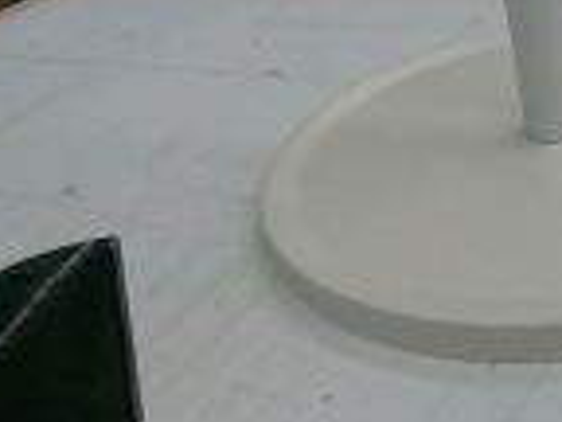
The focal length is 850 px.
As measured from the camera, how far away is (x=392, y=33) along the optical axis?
17.31 inches

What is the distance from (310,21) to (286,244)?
251 mm

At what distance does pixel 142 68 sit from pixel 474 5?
18.9 centimetres

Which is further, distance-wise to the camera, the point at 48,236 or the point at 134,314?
the point at 48,236

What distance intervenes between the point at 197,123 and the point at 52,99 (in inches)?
4.74

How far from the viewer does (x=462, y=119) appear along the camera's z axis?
12.10 inches

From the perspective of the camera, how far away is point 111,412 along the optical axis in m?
0.093

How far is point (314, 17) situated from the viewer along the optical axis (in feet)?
1.638

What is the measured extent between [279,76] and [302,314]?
0.660ft

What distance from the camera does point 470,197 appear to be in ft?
0.850

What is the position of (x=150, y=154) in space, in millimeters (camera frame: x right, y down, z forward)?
(-56, -25, 390)

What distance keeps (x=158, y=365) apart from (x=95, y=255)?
0.168m

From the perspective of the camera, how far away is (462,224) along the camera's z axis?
247 mm

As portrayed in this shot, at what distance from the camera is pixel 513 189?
0.257 meters

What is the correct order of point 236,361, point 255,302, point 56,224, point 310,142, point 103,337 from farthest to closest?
point 56,224 > point 310,142 > point 255,302 > point 236,361 > point 103,337

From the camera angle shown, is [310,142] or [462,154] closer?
[462,154]

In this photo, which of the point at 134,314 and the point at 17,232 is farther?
the point at 17,232

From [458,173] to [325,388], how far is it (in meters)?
0.090

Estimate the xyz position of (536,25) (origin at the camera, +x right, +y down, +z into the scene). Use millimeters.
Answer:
(81, -59, 261)

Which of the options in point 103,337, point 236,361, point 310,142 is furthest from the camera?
point 310,142

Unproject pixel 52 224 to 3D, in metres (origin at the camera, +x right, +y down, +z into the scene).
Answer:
(-0.088, 0.006, 0.355)

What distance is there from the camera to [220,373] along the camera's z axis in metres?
0.243

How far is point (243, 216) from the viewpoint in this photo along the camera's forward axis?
31.7 centimetres
